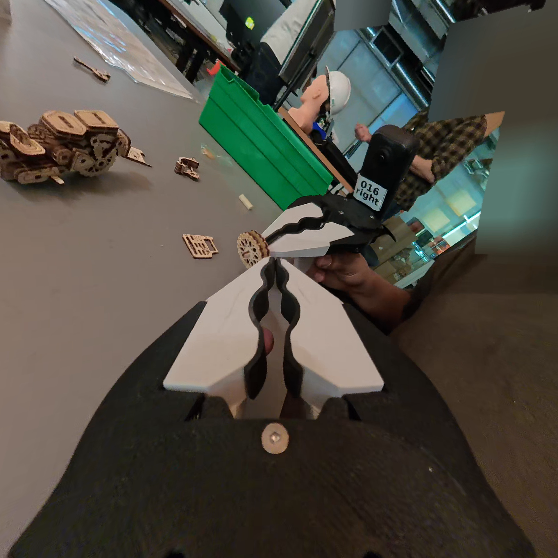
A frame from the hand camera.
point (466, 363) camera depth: 18.4 cm.
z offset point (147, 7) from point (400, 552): 169.8 cm.
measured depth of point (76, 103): 23.7 cm.
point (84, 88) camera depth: 26.3 cm.
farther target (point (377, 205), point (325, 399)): Point (377, 205).
